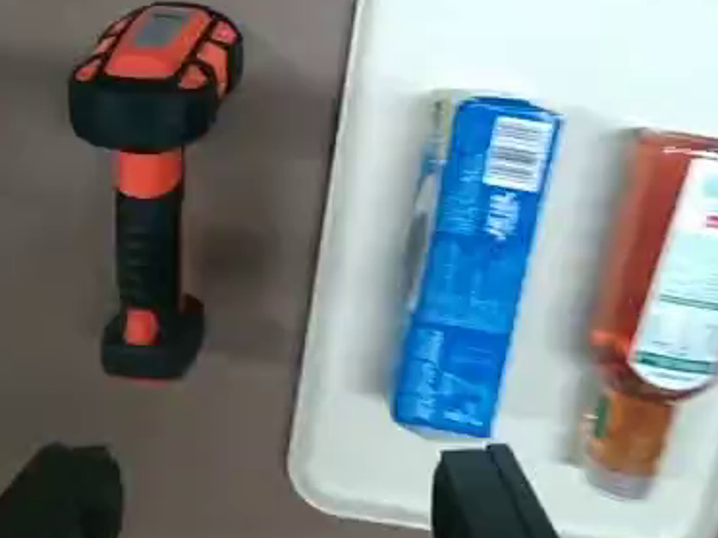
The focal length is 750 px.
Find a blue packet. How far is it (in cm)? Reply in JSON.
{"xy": [489, 149], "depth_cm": 36.3}
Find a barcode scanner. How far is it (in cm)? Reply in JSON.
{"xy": [147, 95], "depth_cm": 33.4}
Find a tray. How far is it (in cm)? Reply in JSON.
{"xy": [622, 10], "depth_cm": 39.6}
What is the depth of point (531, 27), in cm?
40.1
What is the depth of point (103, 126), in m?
0.339
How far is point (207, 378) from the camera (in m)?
0.464
